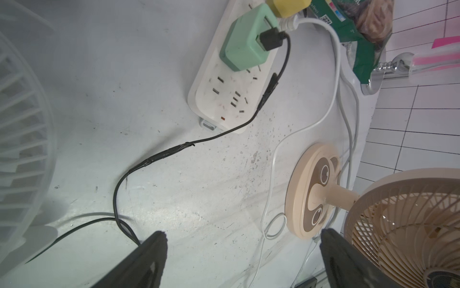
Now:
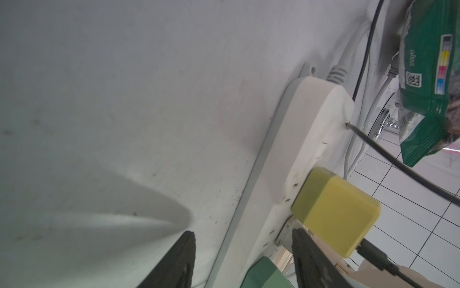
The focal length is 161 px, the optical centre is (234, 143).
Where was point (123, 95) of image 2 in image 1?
[135, 68]
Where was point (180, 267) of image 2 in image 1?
on the gripper
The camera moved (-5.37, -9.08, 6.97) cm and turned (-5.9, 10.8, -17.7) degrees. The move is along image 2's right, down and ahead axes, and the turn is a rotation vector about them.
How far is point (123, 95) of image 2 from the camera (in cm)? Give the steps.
In image 1: (135, 68)
Lens distortion: small
Without the rotation = (135, 68) rotated by (5.9, -10.8, 17.7) degrees = (117, -4)
Shift in y = -4 - 95 = -99 px
Pixels from centre = -4 - 143 = -147 px
Depth = (focal length · move down - pixels from centre · move ahead) / shift = (161 · (-9.08) - (-147) · 6.97) / (-99) = (-1461.88 - (-1024.59)) / (-99) = -437.29 / (-99) = 4.4 cm
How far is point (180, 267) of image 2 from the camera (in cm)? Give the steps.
In image 1: it moves with the camera, so can't triangulate
Depth by eye ≈ 7.2 cm
